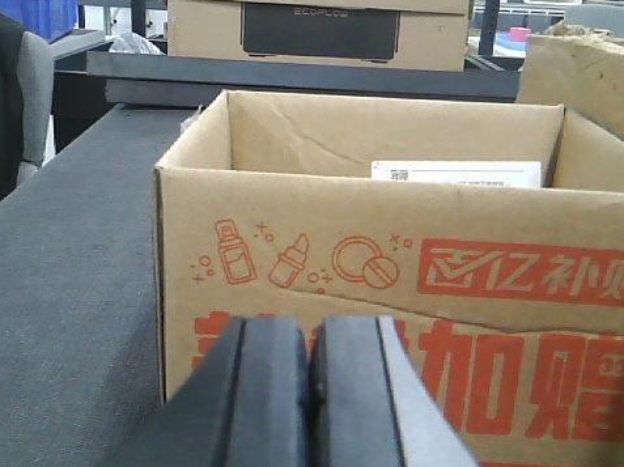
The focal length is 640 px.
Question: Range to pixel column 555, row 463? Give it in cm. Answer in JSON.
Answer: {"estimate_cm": 27.5}

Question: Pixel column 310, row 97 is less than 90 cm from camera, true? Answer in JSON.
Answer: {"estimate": true}

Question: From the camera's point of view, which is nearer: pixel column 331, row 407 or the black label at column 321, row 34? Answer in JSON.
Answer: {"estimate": "pixel column 331, row 407"}

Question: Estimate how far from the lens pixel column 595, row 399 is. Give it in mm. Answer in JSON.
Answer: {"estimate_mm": 261}

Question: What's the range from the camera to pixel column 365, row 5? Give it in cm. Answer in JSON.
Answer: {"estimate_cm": 99.0}

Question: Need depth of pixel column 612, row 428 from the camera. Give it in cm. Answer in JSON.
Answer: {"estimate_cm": 26.5}

